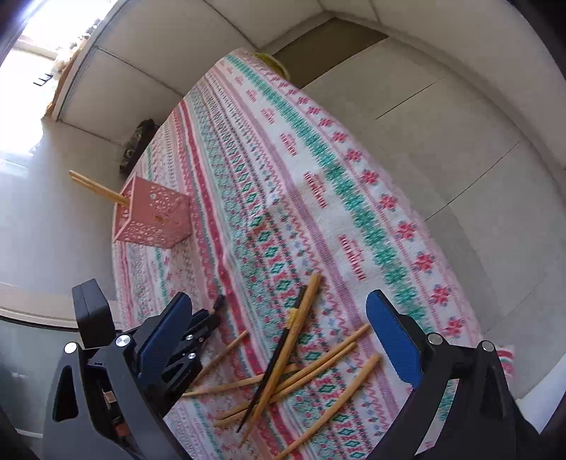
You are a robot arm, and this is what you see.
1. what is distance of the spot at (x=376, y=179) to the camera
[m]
0.174 meters
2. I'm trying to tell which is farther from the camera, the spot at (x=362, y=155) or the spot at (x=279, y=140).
the spot at (x=279, y=140)
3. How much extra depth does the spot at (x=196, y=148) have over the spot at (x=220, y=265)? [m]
0.091 meters
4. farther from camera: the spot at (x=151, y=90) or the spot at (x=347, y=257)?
the spot at (x=151, y=90)
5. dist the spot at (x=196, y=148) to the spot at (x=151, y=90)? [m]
0.752 meters
